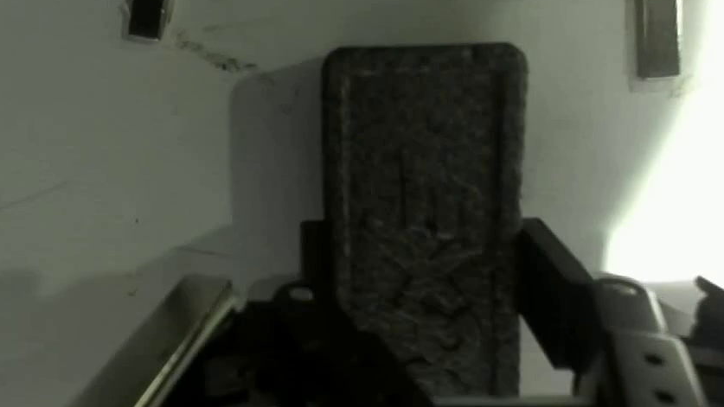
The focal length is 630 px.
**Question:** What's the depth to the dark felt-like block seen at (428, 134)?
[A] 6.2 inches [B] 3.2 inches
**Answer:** [A]

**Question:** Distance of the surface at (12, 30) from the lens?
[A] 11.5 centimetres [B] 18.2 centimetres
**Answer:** [B]

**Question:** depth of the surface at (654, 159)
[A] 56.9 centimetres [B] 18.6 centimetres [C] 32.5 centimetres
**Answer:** [B]

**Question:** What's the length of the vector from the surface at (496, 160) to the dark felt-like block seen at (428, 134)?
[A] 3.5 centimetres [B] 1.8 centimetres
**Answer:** [B]

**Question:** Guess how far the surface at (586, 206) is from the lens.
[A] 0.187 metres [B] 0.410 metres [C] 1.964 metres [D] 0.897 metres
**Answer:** [A]

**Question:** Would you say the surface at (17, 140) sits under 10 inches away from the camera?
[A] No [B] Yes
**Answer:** [B]

